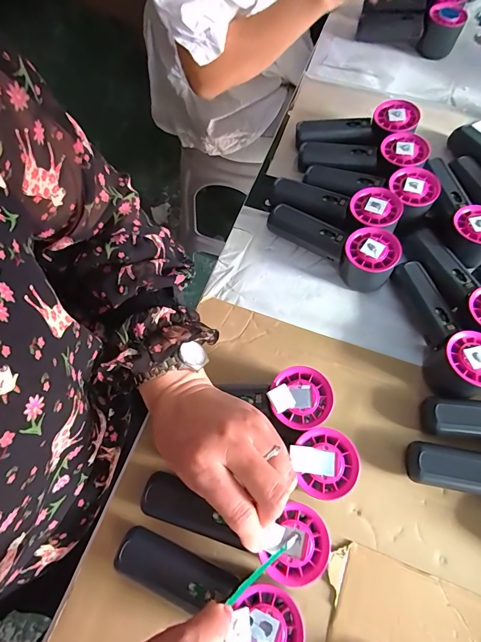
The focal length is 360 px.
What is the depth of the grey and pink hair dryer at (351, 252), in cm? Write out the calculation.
Opposite edges: (267, 226), (400, 260)
Real span ≈ 16.0 cm
Apparent span = √((400 − 267)² + (260 − 226)²) = 137 px
Distance = focal length × real span ÷ apparent span = 360 × 16.0 ÷ 137 = 42.0 cm
